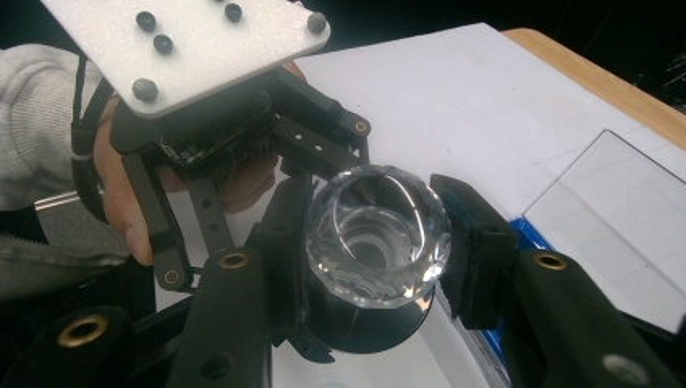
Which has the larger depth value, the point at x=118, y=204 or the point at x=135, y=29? the point at x=118, y=204
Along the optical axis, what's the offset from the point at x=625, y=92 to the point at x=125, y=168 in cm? Around -31.5 cm, I think.
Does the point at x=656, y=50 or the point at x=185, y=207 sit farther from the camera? The point at x=656, y=50 is deeper.
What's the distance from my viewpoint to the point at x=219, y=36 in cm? Somewhere near 9.4 cm.
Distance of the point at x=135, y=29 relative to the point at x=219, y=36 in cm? 2.1 cm or so.
